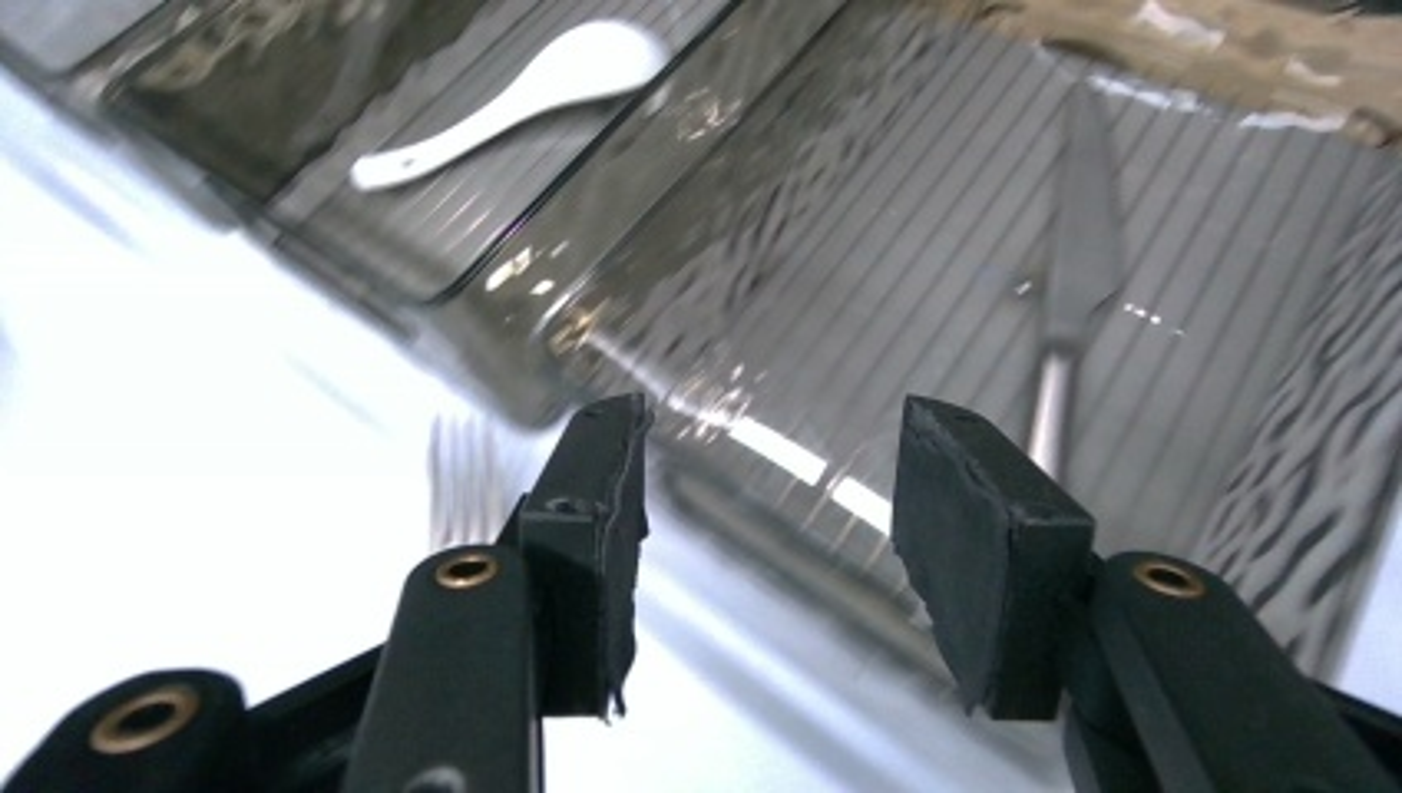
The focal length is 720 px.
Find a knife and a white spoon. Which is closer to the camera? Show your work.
Knife: at (1089, 265), depth ≈ 23.5 cm
White spoon: at (606, 57), depth ≈ 29.0 cm
Comparison: 23.5 < 29.0
Answer: knife
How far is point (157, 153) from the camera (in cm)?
31.7
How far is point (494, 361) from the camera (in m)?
0.246
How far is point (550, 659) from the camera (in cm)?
7.2
